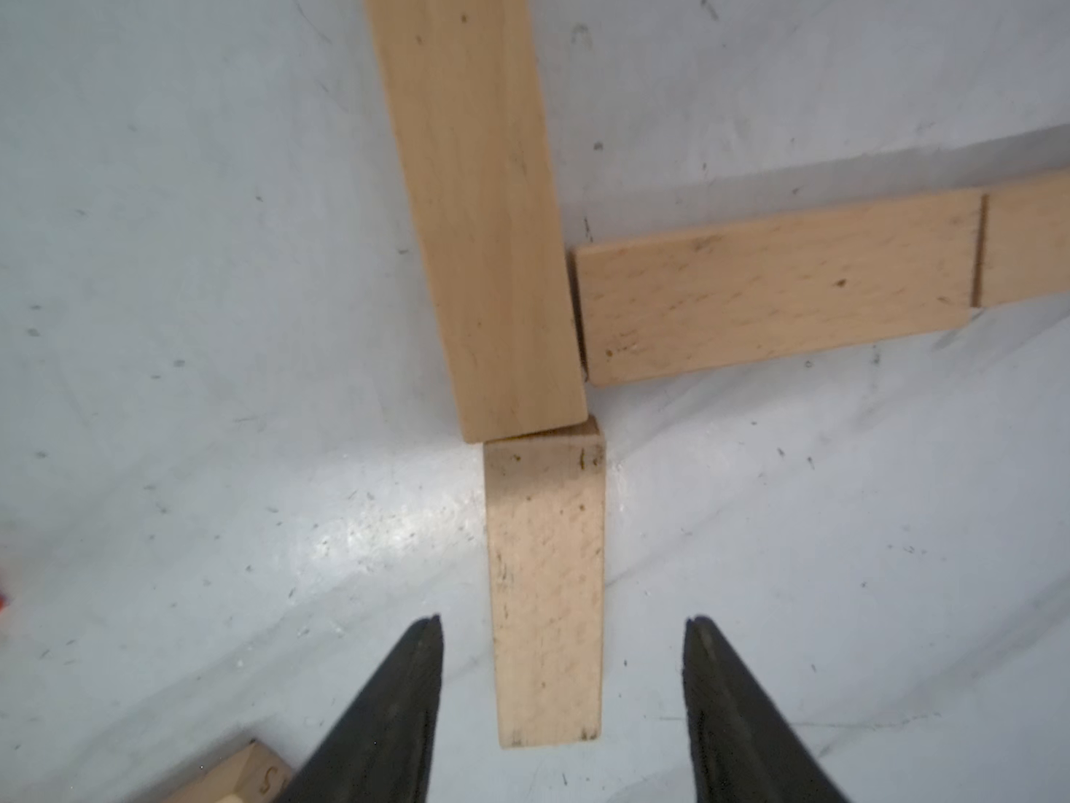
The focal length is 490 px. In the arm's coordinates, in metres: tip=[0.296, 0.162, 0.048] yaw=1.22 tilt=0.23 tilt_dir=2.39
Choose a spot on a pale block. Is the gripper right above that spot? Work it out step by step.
Pale block: pixel (544, 579)
Going straight down, the gripper lands at: (557, 561)
Offset right in the picture ≈ -0.003 m
Offset up in the picture ≈ -0.004 m
Picture right, in the arm's axes = (cos(yaw), sin(yaw)) = (cos(1.22), sin(1.22)) = (0.344, 0.939)
Picture up, in the arm's axes = (-sin(yaw), cos(yaw)) = (-0.939, 0.344)
Move = offset right × picture right + offset up × picture up = -0.003 × (0.344, 0.939) + (-0.004) × (-0.939, 0.344) = (0.003, -0.004) m
New position = tip + move = (0.296, 0.162) + (0.003, -0.004) = (0.299, 0.158) m
Distance to move = √(0.003² + (-0.004)²) = 0.005 m
Lined up (within 0.02 m)? 0.005 < 0.02, so yes
